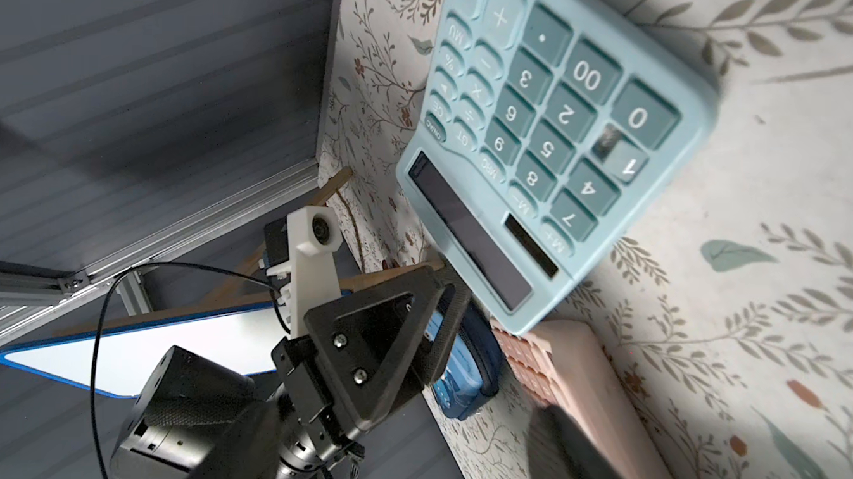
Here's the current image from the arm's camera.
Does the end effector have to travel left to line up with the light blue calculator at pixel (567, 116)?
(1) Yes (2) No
2

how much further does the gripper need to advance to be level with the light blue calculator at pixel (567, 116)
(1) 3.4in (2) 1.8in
1

